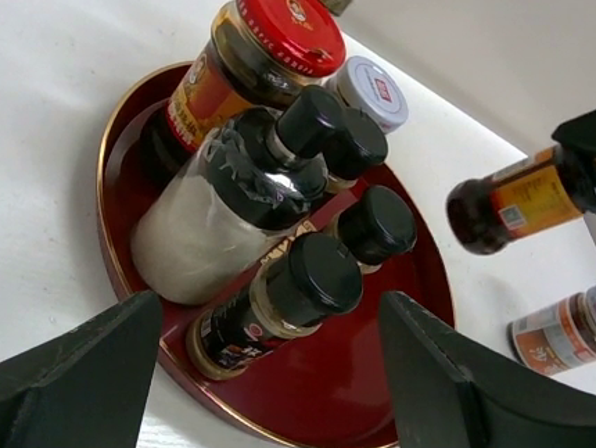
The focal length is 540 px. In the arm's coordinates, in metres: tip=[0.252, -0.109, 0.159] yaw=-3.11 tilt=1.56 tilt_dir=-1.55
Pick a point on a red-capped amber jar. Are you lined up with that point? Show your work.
Red-capped amber jar: pixel (275, 42)
Where the gripper would land if lowered straight down: (75, 445)
Offset right in the image ≈ 0.008 m
Offset up in the image ≈ 0.153 m
Image right, in the arm's axes = (cos(yaw), sin(yaw)) = (cos(-3.11), sin(-3.11)) = (-1.000, -0.032)
Image up, in the arm's axes = (-sin(yaw), cos(yaw)) = (0.032, -1.000)
Move = offset right * image right + offset up * image up = 0.008 * (-1.000, -0.032) + 0.153 * (0.032, -1.000) = (-0.003, -0.153) m
Goal = tip + move = (0.252, -0.109) + (-0.003, -0.153) = (0.249, -0.262) m
Length of the move = sqrt((-0.003)^2 + (-0.153)^2) = 0.153 m
Lined up (within 0.02 m)? 0.153 >= 0.02, so no
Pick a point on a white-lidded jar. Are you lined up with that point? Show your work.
White-lidded jar: pixel (582, 329)
Where the gripper would land if lowered straight down: (75, 445)
Offset right in the image ≈ 0.386 m
Offset up in the image ≈ 0.155 m
Image right, in the arm's axes = (cos(yaw), sin(yaw)) = (cos(-3.11), sin(-3.11)) = (-1.000, -0.032)
Image up, in the arm's axes = (-sin(yaw), cos(yaw)) = (0.032, -1.000)
Move = offset right * image right + offset up * image up = 0.386 * (-1.000, -0.032) + 0.155 * (0.032, -1.000) = (-0.381, -0.167) m
Goal = tip + move = (0.252, -0.109) + (-0.381, -0.167) = (-0.129, -0.276) m
Length of the move = sqrt((-0.381)^2 + (-0.167)^2) = 0.416 m
Lined up (within 0.02 m)? 0.416 >= 0.02, so no
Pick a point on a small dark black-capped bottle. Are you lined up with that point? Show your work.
Small dark black-capped bottle: pixel (309, 285)
Where the gripper would land if lowered straight down: (75, 445)
Offset right in the image ≈ 0.049 m
Offset up in the image ≈ 0.048 m
Image right, in the arm's axes = (cos(yaw), sin(yaw)) = (cos(-3.11), sin(-3.11)) = (-1.000, -0.032)
Image up, in the arm's axes = (-sin(yaw), cos(yaw)) = (0.032, -1.000)
Move = offset right * image right + offset up * image up = 0.049 * (-1.000, -0.032) + 0.048 * (0.032, -1.000) = (-0.047, -0.050) m
Goal = tip + move = (0.252, -0.109) + (-0.047, -0.050) = (0.205, -0.159) m
Length of the move = sqrt((-0.047)^2 + (-0.050)^2) = 0.069 m
Lined up (within 0.02 m)? 0.069 >= 0.02, so no
